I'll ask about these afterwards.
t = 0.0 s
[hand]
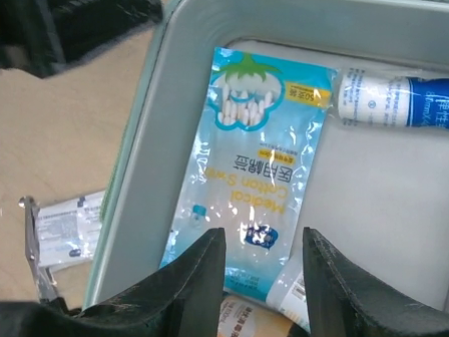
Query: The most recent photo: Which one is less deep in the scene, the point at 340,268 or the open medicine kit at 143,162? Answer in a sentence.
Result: Of the point at 340,268 and the open medicine kit at 143,162, the shallower in depth is the point at 340,268.
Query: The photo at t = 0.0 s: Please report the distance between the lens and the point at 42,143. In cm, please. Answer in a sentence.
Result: From the lens, the point at 42,143 is about 38.4 centimeters away.
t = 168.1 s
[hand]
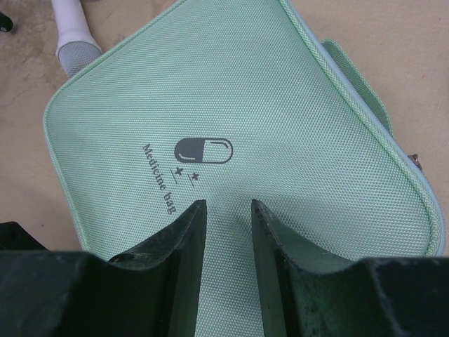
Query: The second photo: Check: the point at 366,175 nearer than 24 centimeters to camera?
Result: yep
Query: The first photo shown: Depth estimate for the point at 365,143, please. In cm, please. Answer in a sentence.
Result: The point at 365,143 has a depth from the camera of 27.2 centimeters.
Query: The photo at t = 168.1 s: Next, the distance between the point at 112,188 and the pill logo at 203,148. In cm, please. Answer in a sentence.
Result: The Euclidean distance from the point at 112,188 to the pill logo at 203,148 measures 7.4 centimeters.
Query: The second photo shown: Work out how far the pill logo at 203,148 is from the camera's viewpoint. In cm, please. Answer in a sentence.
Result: From the look of it, the pill logo at 203,148 is 17.8 centimeters from the camera.
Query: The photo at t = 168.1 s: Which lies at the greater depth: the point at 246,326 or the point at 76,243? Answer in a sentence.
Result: Depth comparison of the point at 246,326 and the point at 76,243: the farther is the point at 76,243.
